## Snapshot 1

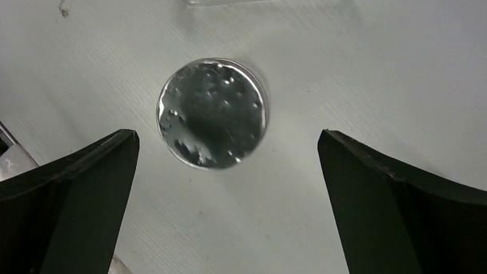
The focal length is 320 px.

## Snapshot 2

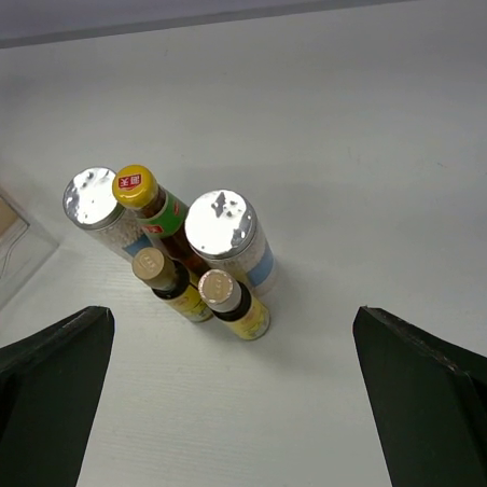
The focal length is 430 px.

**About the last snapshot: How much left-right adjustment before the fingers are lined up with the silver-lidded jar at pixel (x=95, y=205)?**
Approximately 11.8 cm left.

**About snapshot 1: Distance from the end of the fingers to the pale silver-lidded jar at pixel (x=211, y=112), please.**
The pale silver-lidded jar at pixel (x=211, y=112) is 1.6 cm away.

